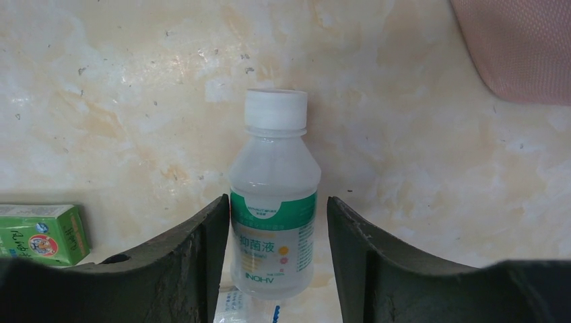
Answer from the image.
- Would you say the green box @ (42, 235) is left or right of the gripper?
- left
